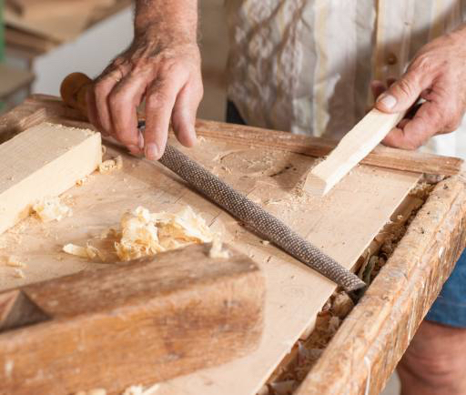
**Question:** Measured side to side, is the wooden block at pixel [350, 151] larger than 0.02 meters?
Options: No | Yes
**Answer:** Yes

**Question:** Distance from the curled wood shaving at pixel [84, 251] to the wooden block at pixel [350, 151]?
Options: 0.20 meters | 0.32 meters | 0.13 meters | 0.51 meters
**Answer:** 0.32 meters

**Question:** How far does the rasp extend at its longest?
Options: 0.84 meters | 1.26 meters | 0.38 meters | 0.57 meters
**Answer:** 0.38 meters

